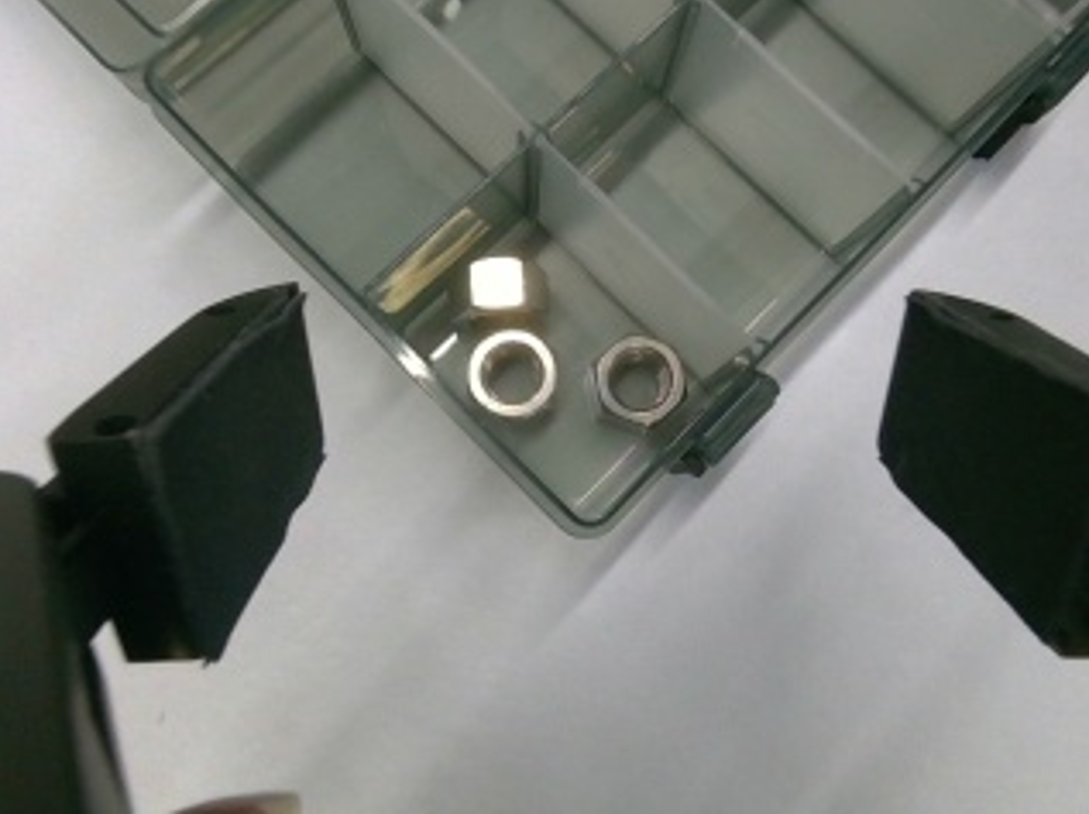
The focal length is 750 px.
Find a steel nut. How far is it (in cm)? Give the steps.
Pixel: (503, 290)
Opposite edges: (451, 291), (547, 291)
Apparent size = 547 − 451 = 96 px
True size ≈ 2.3 cm
Distance = focal length × true size ÷ apparent size = 750 × 2.3 ÷ 96 = 18.0 cm
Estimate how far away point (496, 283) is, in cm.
17.4
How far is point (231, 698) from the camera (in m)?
0.170
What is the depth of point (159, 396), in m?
0.071
